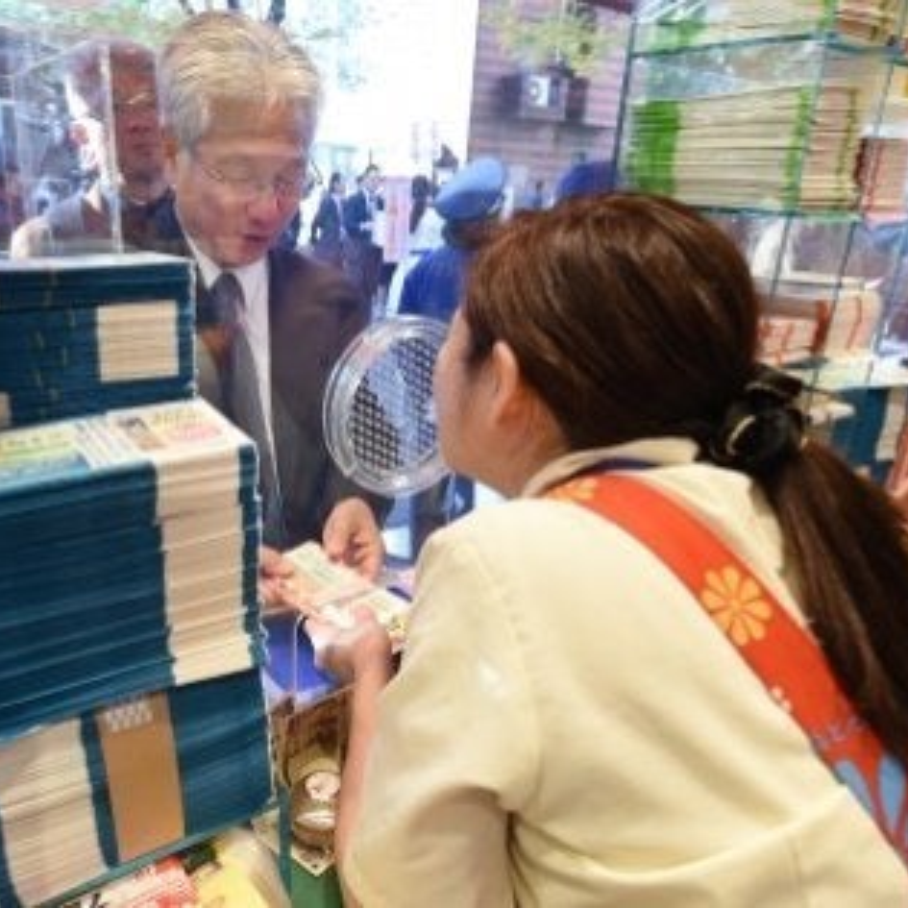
The hair tie is how far from the camera? -> 27.6 inches, roughly.
How far is the surface at [21, 710] from where the picture was taken? -> It's roughly 29.0 inches from the lens.
Which one is more distant from the lens: the surface at [139, 626] or the man's eyeglasses at [257, 183]? -> The man's eyeglasses at [257, 183] is deeper.
Give the depth of the surface at [771, 145] relative to the camera. -> It's about 56.6 inches away.
Distance of the hair tie at [759, 425] relative to the man's eyeglasses at [257, 183]? -> I'd say 24.4 inches.
Find the distance between the surface at [857, 110] and the surface at [771, 145]. -> Somewhere around 6.0 inches.
Is the surface at [857, 110] nearer than 37 inches to the camera or not? -> nope
